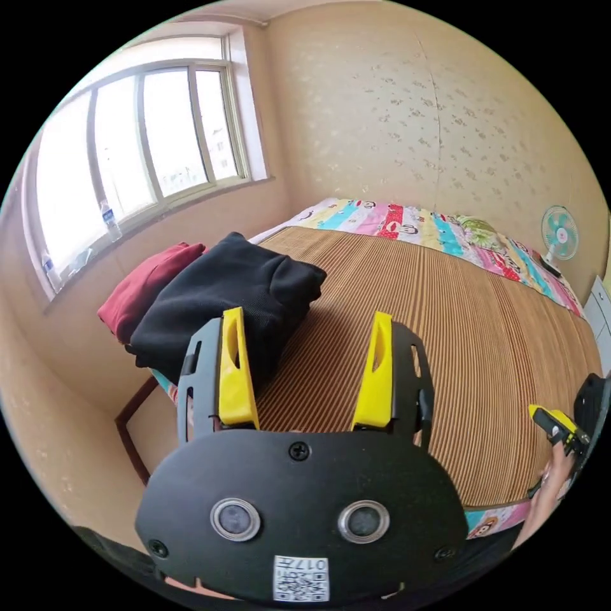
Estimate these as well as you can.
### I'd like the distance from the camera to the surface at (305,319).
20 inches

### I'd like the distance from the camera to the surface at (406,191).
50 inches

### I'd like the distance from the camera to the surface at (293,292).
16 inches

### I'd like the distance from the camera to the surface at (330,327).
19 inches

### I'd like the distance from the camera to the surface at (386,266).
26 inches

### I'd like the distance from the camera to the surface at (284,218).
74 inches

